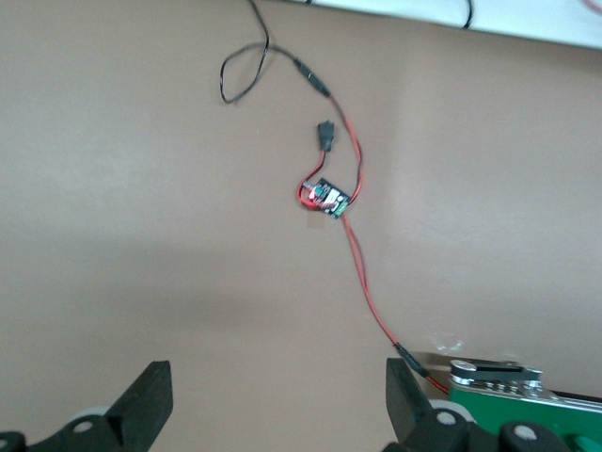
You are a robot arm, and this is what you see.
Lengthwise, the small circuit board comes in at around 5.1cm.
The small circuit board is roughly 3.6cm across.
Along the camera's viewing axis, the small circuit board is 47.9cm out.
